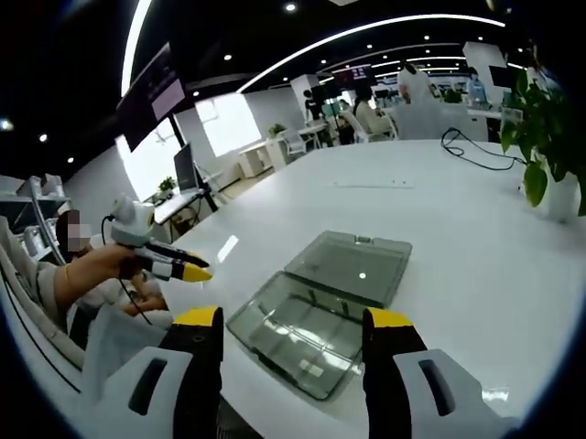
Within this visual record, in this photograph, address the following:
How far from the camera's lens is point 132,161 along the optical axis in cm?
317.4

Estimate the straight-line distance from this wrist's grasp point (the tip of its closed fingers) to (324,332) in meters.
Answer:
0.123

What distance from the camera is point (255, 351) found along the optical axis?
0.578 ft

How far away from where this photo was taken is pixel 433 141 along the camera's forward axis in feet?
2.345

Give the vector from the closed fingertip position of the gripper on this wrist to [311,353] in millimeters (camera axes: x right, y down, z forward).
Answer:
(18, 94, 69)

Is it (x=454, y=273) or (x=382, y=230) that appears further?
(x=382, y=230)

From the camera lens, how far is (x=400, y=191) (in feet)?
1.436

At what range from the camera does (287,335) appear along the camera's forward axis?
22.9 cm

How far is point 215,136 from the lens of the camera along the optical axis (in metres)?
4.439

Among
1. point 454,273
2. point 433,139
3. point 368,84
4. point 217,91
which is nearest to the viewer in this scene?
point 454,273

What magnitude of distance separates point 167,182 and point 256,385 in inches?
133.70

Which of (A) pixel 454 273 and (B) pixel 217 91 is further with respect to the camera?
(B) pixel 217 91

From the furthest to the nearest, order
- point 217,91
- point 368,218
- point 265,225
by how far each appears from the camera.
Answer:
point 217,91, point 265,225, point 368,218

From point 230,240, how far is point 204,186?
580 millimetres

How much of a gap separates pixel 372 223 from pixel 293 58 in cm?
545.4

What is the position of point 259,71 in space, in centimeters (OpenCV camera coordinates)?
(-90.7, -407.8, 396.0)

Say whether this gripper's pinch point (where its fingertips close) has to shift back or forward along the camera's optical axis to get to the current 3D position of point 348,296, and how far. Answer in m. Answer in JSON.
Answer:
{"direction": "forward", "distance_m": 0.083}

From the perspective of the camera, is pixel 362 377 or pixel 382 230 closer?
pixel 362 377

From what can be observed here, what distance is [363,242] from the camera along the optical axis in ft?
0.972

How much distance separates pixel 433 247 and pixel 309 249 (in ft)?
0.705

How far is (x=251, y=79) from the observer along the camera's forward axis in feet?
13.920

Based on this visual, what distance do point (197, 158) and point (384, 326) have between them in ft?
16.843

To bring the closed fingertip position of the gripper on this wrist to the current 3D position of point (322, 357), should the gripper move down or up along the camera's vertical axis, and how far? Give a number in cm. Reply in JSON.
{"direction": "down", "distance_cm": 9.4}

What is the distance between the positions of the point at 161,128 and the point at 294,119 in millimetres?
4126

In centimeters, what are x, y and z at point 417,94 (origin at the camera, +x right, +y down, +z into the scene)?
(136.0, -141.3, 143.3)

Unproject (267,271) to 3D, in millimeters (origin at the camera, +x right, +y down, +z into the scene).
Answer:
(-49, 91, 361)

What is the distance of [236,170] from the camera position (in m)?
4.929
